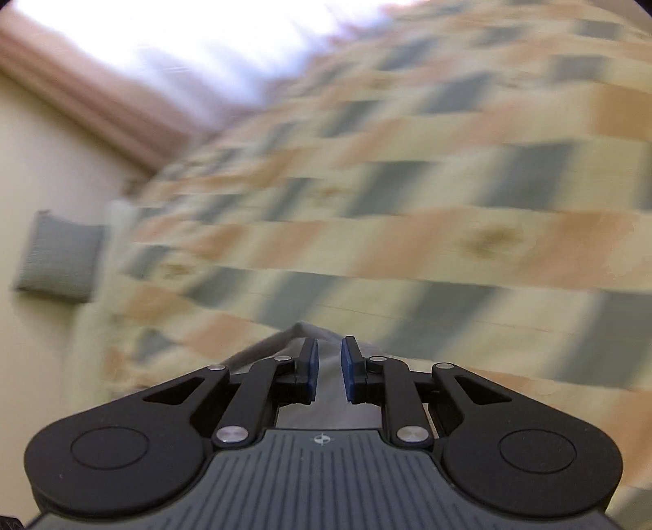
Between the spot at (x=97, y=142) and the spot at (x=98, y=214), what's the distance?
Options: 0.95 m | 0.51 m
-> 0.51 m
Between the spot at (x=490, y=410) and the spot at (x=242, y=87), what's the distance?
Options: 1.76 m | 0.97 m
-> 1.76 m
Between the spot at (x=450, y=177) and the spot at (x=413, y=197), what's the distance?
Options: 0.07 m | 0.13 m
-> 0.07 m
Give me the range from the camera to the spot at (x=97, y=142).
Options: 5.49 m | 1.35 m | 2.72 m | 11.09 m
-> 1.35 m
Work out how far the spot at (x=490, y=410) is from the camera's viewpoint.
Options: 0.06 m | 0.10 m
-> 0.06 m
